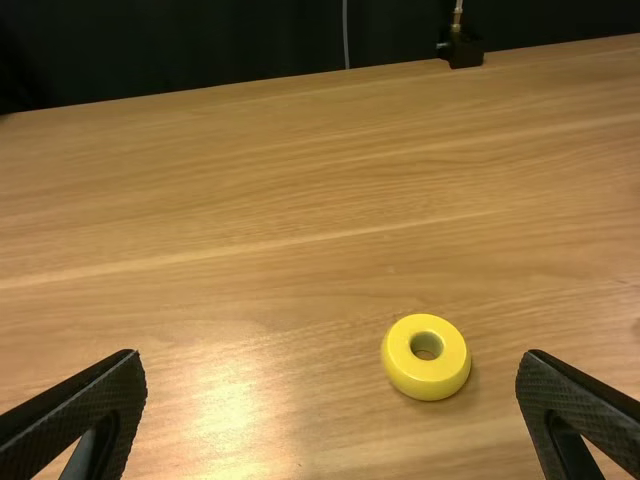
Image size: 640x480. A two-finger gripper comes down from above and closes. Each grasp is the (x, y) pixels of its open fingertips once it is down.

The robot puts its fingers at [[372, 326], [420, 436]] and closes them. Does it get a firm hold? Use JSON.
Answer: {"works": false, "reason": "slips"}

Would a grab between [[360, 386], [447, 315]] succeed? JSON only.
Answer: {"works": true}

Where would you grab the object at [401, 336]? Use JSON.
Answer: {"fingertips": [[364, 349], [487, 381]]}

